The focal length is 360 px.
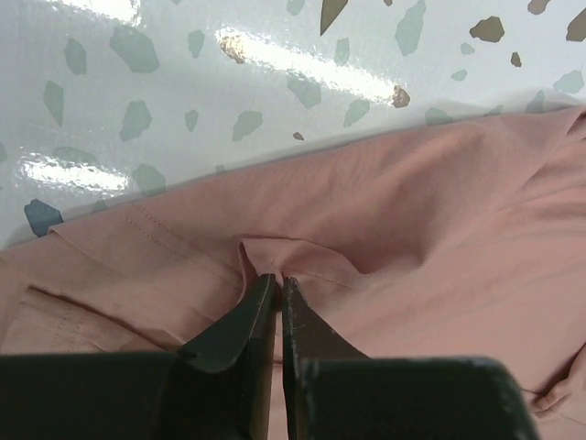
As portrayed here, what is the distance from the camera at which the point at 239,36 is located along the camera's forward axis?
13.7cm

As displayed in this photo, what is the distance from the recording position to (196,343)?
0.261 feet

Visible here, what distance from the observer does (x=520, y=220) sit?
209 millimetres

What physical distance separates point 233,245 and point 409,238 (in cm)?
8.6

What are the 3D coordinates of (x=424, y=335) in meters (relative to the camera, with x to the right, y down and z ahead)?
(0.083, 0.074, 0.234)

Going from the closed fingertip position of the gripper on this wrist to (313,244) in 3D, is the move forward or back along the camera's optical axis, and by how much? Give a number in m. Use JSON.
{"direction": "forward", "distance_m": 0.029}

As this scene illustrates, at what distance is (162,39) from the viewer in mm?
130

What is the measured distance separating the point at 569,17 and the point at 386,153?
0.115m

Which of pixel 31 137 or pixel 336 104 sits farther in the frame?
pixel 336 104

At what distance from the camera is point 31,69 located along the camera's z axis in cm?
12.3

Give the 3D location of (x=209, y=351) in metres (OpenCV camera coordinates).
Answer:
(-0.019, 0.027, 0.073)

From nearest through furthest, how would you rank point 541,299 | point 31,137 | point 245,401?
point 245,401 → point 31,137 → point 541,299

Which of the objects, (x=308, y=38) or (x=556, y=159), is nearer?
(x=308, y=38)

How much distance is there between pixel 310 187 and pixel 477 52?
102 millimetres

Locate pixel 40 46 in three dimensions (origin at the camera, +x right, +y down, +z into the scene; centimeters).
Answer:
(-8.8, -6.0, 12.1)

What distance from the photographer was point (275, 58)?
5.65 inches

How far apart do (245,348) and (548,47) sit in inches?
8.11

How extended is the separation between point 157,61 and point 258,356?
11.5 centimetres

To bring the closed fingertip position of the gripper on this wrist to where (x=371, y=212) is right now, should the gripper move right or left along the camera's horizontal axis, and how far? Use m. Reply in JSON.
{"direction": "right", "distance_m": 0.044}

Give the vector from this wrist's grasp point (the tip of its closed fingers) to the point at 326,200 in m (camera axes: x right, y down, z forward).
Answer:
(0.021, -0.035, 0.021)

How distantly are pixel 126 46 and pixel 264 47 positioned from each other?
0.166 feet

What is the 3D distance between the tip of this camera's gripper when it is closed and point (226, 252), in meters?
0.034

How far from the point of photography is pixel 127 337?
0.165m

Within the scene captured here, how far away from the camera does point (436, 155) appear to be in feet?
0.556

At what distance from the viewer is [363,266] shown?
0.599ft

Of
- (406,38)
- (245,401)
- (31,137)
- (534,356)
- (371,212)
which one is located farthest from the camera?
(534,356)

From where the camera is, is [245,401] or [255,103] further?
[255,103]
